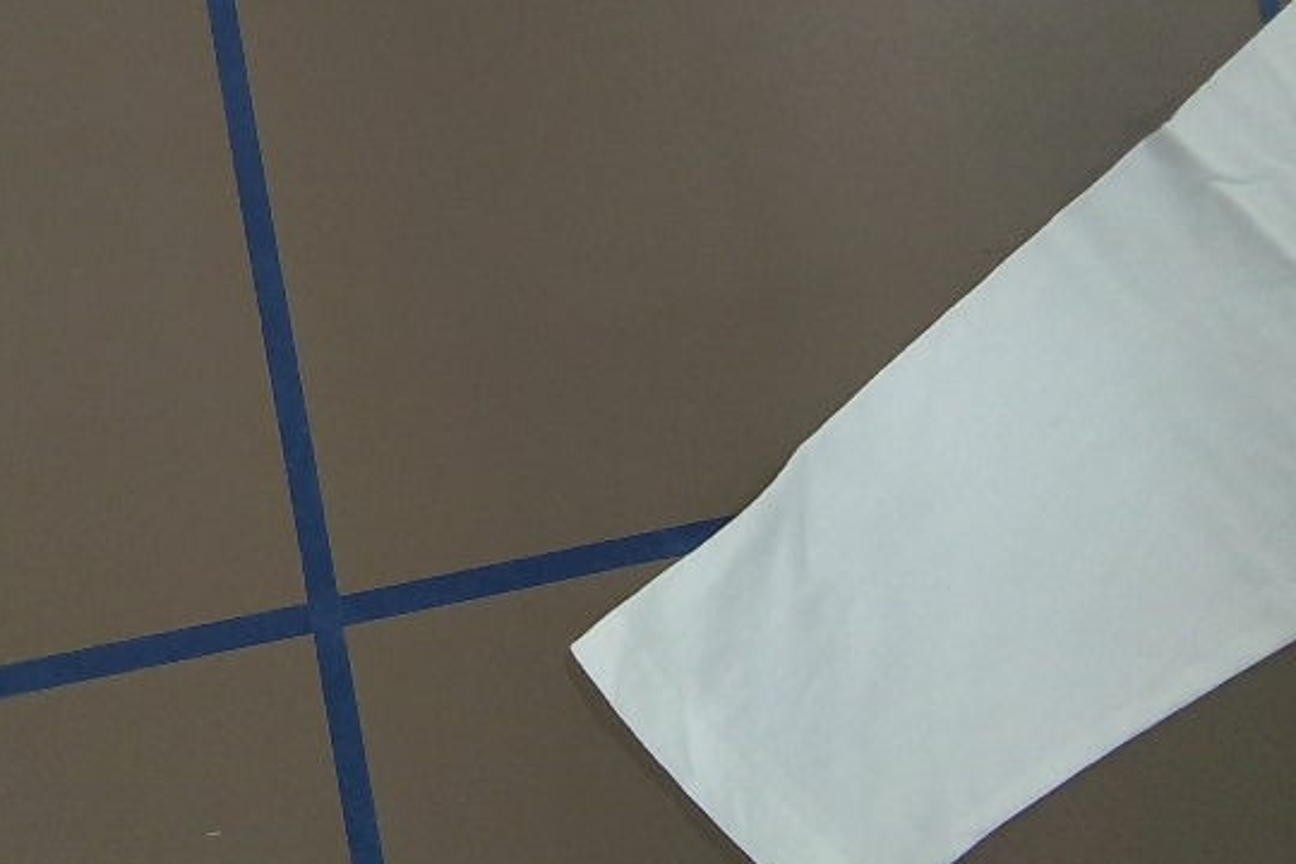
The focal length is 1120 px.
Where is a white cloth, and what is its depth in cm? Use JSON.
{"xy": [1026, 548], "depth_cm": 38.5}
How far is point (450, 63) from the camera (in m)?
0.407
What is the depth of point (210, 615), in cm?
36.4
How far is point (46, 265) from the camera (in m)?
0.382
